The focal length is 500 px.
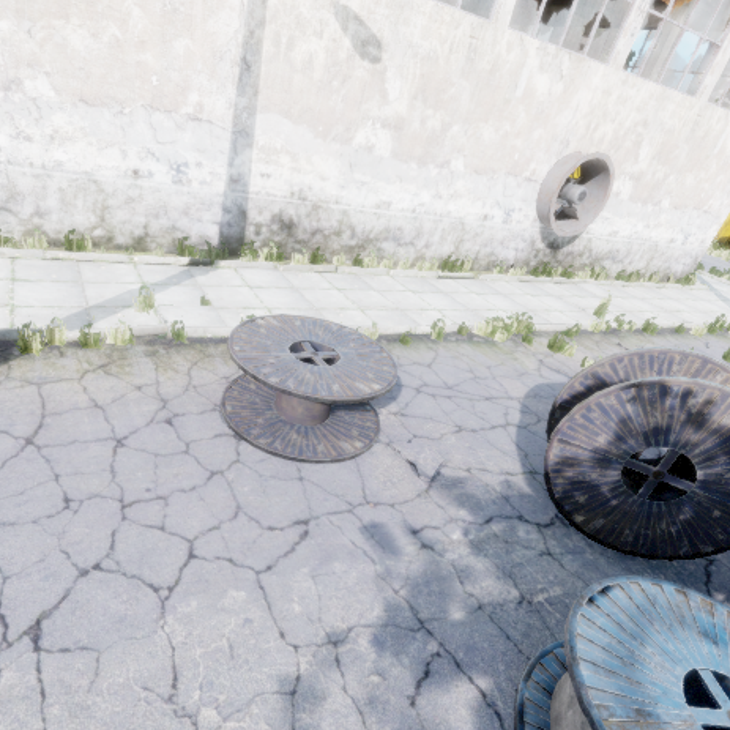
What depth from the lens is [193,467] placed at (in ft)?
16.7

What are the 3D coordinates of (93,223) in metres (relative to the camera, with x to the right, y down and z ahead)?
(-5.21, -2.69, 9.47)

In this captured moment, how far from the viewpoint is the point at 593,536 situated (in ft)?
18.7

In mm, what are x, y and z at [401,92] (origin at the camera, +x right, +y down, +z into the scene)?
(710, -5763, 11403)

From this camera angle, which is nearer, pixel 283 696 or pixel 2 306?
pixel 283 696

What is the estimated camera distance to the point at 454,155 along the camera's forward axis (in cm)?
1289

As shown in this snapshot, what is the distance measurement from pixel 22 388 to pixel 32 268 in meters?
3.78

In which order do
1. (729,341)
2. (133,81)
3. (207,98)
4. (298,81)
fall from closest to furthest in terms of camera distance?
1. (133,81)
2. (207,98)
3. (298,81)
4. (729,341)

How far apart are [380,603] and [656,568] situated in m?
3.31

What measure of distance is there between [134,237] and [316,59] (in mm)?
4925

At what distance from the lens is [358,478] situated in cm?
563

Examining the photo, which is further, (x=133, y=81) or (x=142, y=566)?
(x=133, y=81)

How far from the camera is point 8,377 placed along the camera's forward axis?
559 centimetres

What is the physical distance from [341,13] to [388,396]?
7520mm

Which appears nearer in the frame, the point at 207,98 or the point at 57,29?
the point at 57,29

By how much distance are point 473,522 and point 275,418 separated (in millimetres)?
2616

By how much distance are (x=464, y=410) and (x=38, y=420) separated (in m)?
5.59

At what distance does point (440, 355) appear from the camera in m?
9.25

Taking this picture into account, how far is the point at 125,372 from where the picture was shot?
6280mm

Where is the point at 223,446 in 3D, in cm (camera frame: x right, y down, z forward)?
(-161, 93, 550)

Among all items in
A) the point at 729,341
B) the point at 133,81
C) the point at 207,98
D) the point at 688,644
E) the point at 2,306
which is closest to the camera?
the point at 688,644

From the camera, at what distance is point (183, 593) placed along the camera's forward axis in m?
3.80

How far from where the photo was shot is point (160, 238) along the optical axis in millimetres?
10245
